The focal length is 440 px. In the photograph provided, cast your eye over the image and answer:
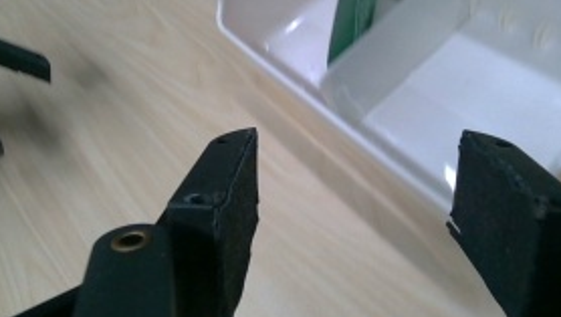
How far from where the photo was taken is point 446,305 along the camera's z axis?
0.691 feet

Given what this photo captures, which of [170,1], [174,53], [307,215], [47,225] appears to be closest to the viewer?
[307,215]

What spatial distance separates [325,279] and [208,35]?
0.223 metres

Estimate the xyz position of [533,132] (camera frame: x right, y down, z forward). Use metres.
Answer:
(0.140, -0.014, 0.231)

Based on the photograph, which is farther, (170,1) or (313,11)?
(170,1)

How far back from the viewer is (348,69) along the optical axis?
0.241 m

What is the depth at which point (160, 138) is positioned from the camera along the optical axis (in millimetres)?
325

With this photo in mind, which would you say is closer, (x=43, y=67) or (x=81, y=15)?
(x=43, y=67)

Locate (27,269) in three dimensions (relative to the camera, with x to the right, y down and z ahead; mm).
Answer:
(-169, 74, 311)

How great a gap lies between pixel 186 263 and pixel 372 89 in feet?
0.687

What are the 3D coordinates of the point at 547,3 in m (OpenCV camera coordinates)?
(0.153, -0.089, 0.234)

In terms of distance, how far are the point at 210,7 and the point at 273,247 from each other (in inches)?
8.91

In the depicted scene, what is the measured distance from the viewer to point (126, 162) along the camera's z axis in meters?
0.326

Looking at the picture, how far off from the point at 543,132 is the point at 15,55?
13.94 inches

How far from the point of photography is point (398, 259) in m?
0.228

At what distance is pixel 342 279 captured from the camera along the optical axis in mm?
233

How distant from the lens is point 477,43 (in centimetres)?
26.9

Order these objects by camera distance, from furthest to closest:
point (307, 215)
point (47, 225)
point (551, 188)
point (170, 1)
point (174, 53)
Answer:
1. point (170, 1)
2. point (174, 53)
3. point (47, 225)
4. point (307, 215)
5. point (551, 188)

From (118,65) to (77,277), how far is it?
0.180 m

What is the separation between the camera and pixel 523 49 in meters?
0.254

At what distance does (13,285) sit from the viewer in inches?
12.14

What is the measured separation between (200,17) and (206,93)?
3.43 inches

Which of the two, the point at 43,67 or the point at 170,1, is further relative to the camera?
the point at 170,1
